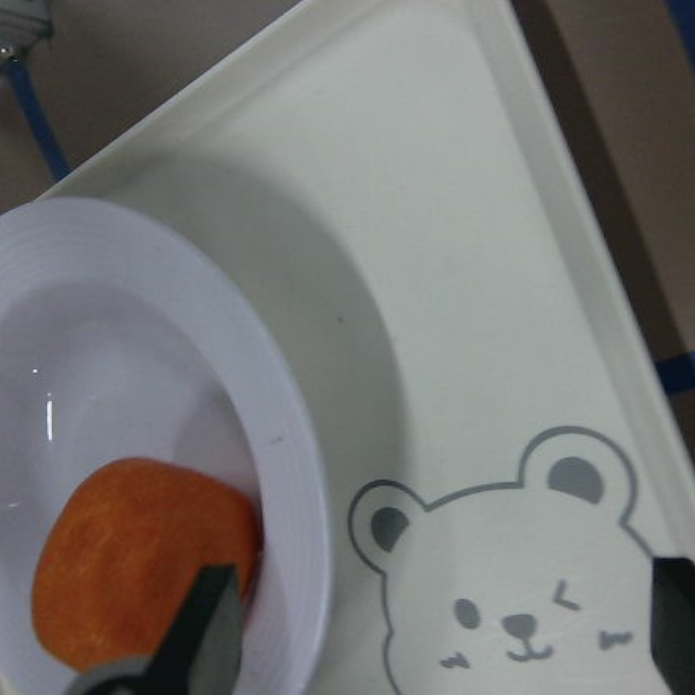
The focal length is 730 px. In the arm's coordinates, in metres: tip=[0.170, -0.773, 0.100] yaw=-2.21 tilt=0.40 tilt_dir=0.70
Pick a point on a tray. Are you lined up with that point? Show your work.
Tray: at (371, 169)
Spot straight below the gripper: (517, 494)
Error right in the picture ≈ -0.045 m
Error up in the picture ≈ 0.105 m
Picture right, in the arm's axes = (cos(yaw), sin(yaw)) = (cos(-2.21), sin(-2.21)) = (-0.597, -0.803)
Picture up, in the arm's axes = (-sin(yaw), cos(yaw)) = (0.803, -0.597)
Move = error right × picture right + error up × picture up = -0.045 × (-0.597, -0.803) + 0.105 × (0.803, -0.597) = (0.111, -0.027) m
Target = tip + move = (0.170, -0.773) + (0.111, -0.027) = (0.281, -0.800) m
Length of the move = √(0.111² + (-0.027)²) = 0.114 m
Lined up (within 0.02 m)? 0.114 ≥ 0.02, so no
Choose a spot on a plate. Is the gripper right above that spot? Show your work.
Plate: at (88, 341)
Spot straight below the gripper: (517, 494)
Error right in the picture ≈ -0.167 m
Error up in the picture ≈ 0.049 m
Picture right, in the arm's axes = (cos(yaw), sin(yaw)) = (cos(-2.21), sin(-2.21)) = (-0.597, -0.803)
Picture up, in the arm's axes = (-sin(yaw), cos(yaw)) = (0.803, -0.597)
Move = error right × picture right + error up × picture up = -0.167 × (-0.597, -0.803) + 0.049 × (0.803, -0.597) = (0.139, 0.105) m
Target = tip + move = (0.170, -0.773) + (0.139, 0.105) = (0.309, -0.668) m
Length of the move = √(0.139² + 0.105²) = 0.174 m
Lined up (within 0.02 m)? 0.174 ≥ 0.02, so no
